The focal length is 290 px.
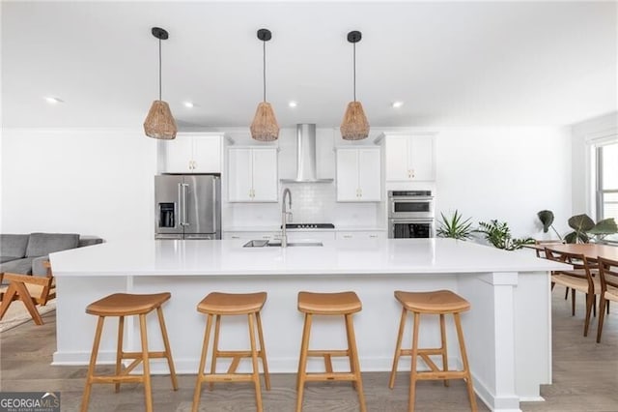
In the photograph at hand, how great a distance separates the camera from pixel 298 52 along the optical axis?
2482 millimetres

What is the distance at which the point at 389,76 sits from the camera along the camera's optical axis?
300 cm

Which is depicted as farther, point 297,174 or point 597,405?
point 297,174

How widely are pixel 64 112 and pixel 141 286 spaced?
361 centimetres

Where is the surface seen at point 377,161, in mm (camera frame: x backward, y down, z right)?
(-4625, -711, 1102)

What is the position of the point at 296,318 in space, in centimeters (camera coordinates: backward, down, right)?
(-204, 81, -9)

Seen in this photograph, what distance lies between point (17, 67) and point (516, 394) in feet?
16.0

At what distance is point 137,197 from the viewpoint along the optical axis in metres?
4.93

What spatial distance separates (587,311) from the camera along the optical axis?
2.60 m

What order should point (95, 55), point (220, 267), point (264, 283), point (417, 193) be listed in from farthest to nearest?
point (417, 193) → point (95, 55) → point (264, 283) → point (220, 267)

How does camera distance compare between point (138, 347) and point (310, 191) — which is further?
point (310, 191)

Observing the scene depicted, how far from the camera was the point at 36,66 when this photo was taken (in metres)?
2.73

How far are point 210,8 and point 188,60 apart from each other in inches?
32.2

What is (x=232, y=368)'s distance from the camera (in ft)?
6.01

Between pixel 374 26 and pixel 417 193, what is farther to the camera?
pixel 417 193

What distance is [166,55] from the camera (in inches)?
99.7

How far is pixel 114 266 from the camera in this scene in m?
1.59

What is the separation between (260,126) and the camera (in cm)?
214

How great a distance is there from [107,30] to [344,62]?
1.92 meters

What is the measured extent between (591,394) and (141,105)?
16.8 ft

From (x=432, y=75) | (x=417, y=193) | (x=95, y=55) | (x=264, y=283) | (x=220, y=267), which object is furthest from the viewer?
(x=417, y=193)

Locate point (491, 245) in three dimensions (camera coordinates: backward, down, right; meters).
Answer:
(-4.80, 0.66, 3.06)

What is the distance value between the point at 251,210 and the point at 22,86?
316 cm
